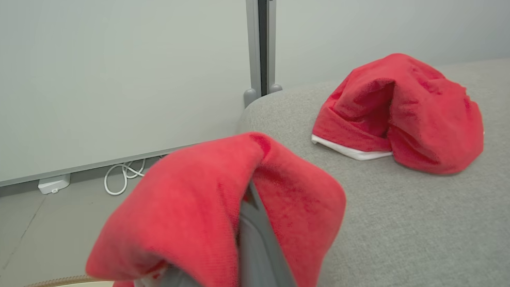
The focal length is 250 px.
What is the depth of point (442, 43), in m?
0.74
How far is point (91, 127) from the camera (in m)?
0.74
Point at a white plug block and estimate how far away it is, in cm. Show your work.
Position in the image: (52, 185)
Endpoints: (39, 188), (69, 181)
Apparent size = √((69 - 39)² + (188 - 181)²) = 31 px
Real size ≈ 9.9 cm
Distance = focal length · real size / apparent size = 250 · 9.9 / 31 = 79.8 cm
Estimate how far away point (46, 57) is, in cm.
60.8
